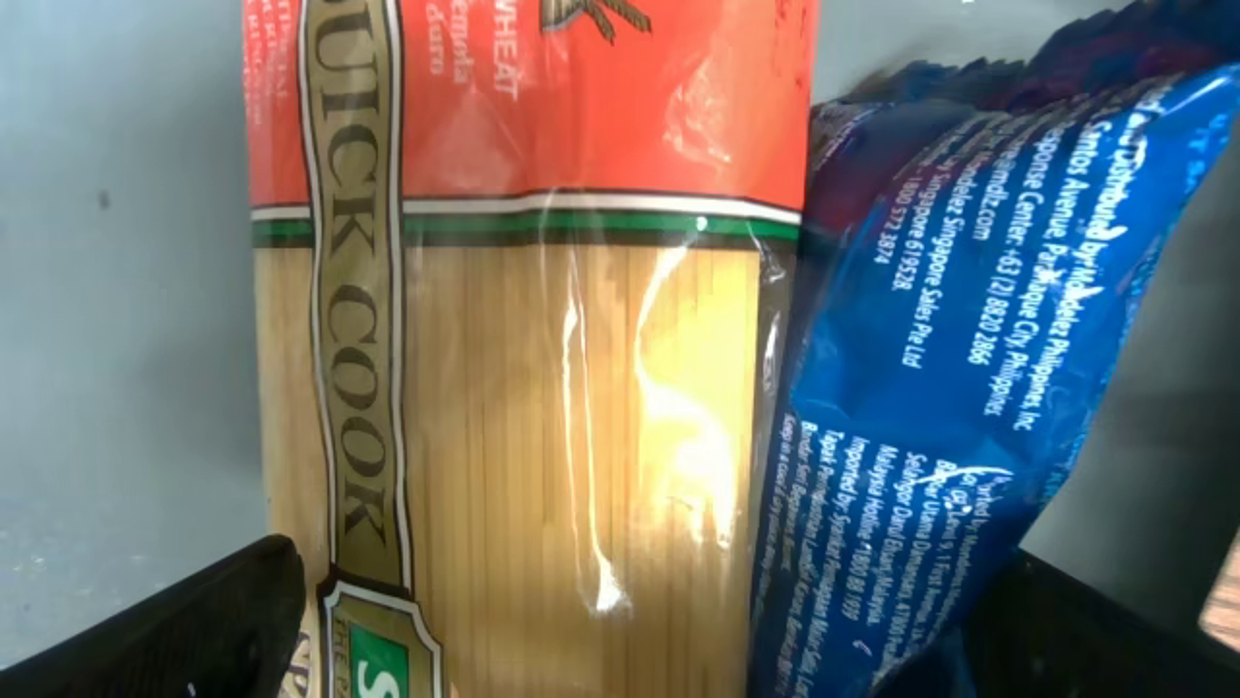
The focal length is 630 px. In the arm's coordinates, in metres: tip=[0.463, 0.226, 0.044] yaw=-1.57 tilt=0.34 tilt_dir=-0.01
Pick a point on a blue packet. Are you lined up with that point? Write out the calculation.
Blue packet: at (1004, 173)
Spot straight below the gripper: (616, 573)
Error right in the picture ≈ 0.042 m
Error up in the picture ≈ 0.057 m
Picture right, in the arm's axes = (cos(yaw), sin(yaw)) = (cos(-1.57), sin(-1.57)) = (0.001, -1.000)
Picture up, in the arm's axes = (-sin(yaw), cos(yaw)) = (1.000, 0.001)
Move = error right × picture right + error up × picture up = 0.042 × (0.001, -1.000) + 0.057 × (1.000, 0.001) = (0.057, -0.042) m
Goal = tip + move = (0.463, 0.226) + (0.057, -0.042) = (0.520, 0.184) m
Length of the move = √(0.057² + (-0.042)²) = 0.071 m
Lined up (within 0.02 m)? 0.071 ≥ 0.02, so no
